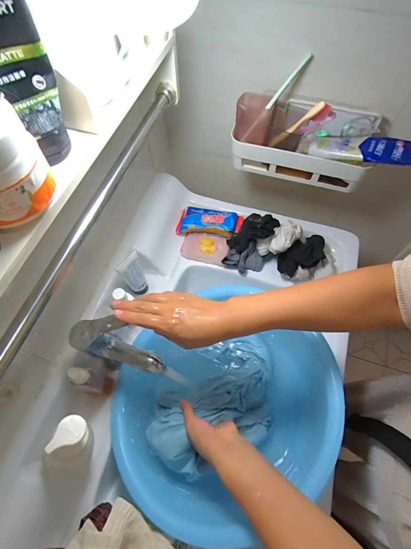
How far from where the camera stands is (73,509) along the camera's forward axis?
1.528 ft

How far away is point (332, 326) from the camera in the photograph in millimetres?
368

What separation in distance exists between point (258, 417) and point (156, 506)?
203 millimetres

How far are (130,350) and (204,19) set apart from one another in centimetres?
53.1

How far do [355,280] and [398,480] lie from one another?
267 millimetres

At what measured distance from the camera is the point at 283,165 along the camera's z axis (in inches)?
21.43

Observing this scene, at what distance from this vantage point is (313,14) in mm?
423

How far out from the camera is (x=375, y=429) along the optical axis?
44.3 centimetres

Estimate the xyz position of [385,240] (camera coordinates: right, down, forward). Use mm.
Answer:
(478, -89, 783)

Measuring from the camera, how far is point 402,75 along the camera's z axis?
454 millimetres

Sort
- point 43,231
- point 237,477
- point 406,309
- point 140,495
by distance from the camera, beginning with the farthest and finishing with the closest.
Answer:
1. point 140,495
2. point 237,477
3. point 406,309
4. point 43,231

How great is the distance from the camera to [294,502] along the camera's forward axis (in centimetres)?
32.5

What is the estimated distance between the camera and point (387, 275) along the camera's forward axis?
1.089 feet

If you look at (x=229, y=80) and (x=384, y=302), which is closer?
(x=384, y=302)

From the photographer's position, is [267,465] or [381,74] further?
[381,74]

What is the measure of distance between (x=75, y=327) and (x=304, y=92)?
559 mm

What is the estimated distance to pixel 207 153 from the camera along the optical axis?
0.722 meters

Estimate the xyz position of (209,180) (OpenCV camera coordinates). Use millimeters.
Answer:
(11, -252, 788)

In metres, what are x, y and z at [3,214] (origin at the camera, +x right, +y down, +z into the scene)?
(-0.149, -0.044, 0.219)

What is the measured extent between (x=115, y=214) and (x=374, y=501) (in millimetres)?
657

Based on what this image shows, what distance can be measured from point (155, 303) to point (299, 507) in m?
0.289

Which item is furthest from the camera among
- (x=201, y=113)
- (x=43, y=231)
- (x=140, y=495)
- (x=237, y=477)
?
(x=201, y=113)
